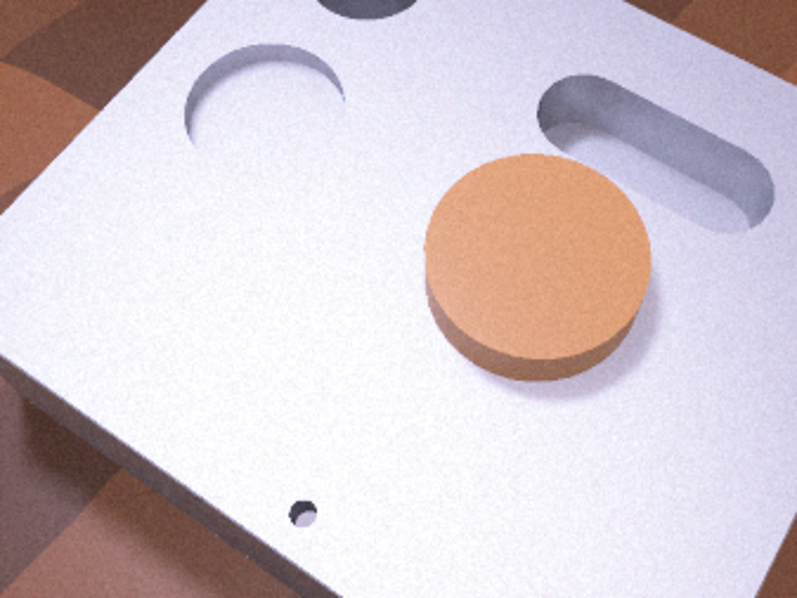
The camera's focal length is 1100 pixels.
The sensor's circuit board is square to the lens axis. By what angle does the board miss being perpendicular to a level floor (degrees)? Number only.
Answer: 67
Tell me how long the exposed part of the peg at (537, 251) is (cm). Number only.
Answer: 1.4
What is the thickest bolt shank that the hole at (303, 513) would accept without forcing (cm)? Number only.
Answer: 0.6
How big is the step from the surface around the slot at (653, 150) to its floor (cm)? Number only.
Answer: 2.3
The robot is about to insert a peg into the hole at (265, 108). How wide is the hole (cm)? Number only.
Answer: 4.0
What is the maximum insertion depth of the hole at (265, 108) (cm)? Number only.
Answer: 0.7
